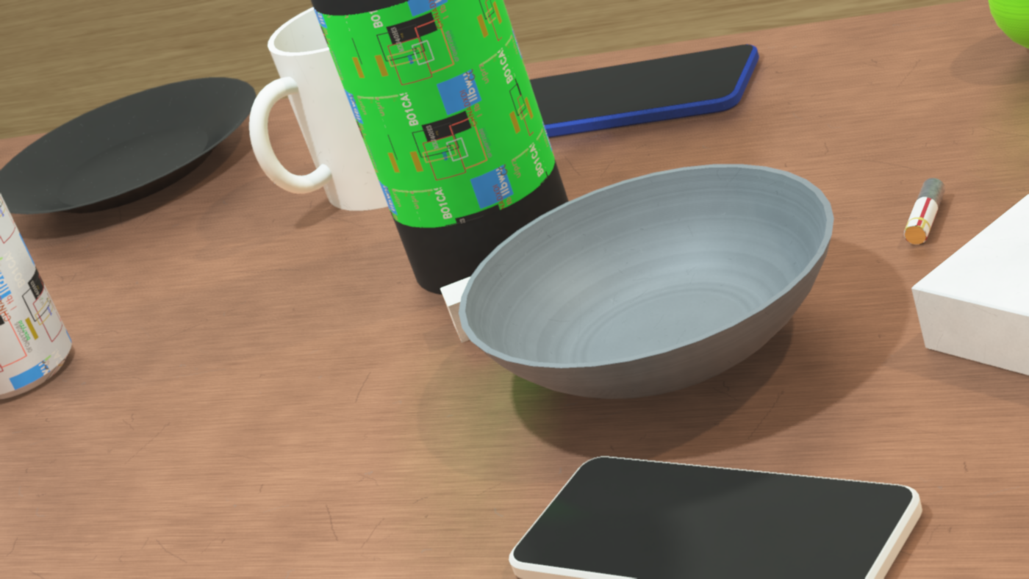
**Question:** Depth estimate for the plate located at 126,148, please.
**Answer:** Approx. 127.2 centimeters

**Question:** Depth estimate for the phone located at 644,90, please.
**Answer:** Approx. 107.1 centimeters

**Question:** Depth estimate for the bowl located at 650,280, please.
**Answer:** Approx. 87.3 centimeters

**Question:** Depth estimate for the spot at pixel 78,147, please.
**Answer:** Approx. 128.5 centimeters

**Question:** Depth estimate for the spot at pixel 115,533, please.
**Answer:** Approx. 83.6 centimeters

